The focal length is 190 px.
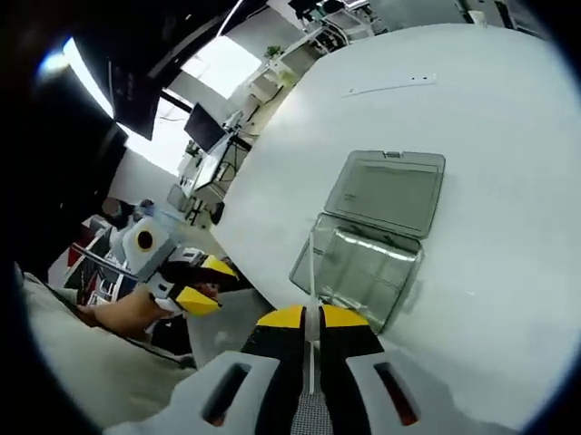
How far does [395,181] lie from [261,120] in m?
3.927

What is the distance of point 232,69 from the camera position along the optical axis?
10.958ft

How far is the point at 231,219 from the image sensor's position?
0.643 m

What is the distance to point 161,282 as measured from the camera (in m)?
0.169

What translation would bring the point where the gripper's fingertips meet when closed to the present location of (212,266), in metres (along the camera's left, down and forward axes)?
(0.107, -0.008, 0.048)

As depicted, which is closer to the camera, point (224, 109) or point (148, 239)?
point (148, 239)

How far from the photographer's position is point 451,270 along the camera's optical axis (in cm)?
17.6

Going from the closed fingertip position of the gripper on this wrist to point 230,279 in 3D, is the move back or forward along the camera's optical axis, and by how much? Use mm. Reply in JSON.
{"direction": "forward", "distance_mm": 50}

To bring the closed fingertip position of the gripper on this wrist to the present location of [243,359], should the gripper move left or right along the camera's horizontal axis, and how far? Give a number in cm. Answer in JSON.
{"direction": "left", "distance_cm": 3.3}

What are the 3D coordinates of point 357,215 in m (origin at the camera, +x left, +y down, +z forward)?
(-0.073, -0.008, 0.267)

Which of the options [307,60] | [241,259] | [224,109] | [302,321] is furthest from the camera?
[224,109]

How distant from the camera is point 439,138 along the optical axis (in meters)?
0.242

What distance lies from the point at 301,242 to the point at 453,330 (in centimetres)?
29.7

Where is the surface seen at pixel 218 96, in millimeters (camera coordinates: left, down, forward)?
(2068, -2926, 3461)

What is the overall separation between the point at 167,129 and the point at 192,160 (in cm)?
176.5

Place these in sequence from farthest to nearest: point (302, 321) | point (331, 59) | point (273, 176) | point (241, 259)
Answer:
point (331, 59), point (273, 176), point (241, 259), point (302, 321)

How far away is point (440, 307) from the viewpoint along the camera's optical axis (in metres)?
0.168

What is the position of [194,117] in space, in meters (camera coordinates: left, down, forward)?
(0.554, -0.513, 0.731)

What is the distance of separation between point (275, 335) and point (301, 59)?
448.5 cm

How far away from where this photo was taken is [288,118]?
27.19 inches

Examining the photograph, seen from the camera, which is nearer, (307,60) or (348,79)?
(348,79)

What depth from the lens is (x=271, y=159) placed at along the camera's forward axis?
61.6 cm

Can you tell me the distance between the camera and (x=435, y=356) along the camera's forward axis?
0.467ft

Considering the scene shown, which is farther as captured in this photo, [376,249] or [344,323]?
[376,249]

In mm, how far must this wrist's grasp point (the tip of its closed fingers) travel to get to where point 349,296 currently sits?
149

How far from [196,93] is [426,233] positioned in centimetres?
493.8

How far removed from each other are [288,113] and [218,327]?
0.783 meters
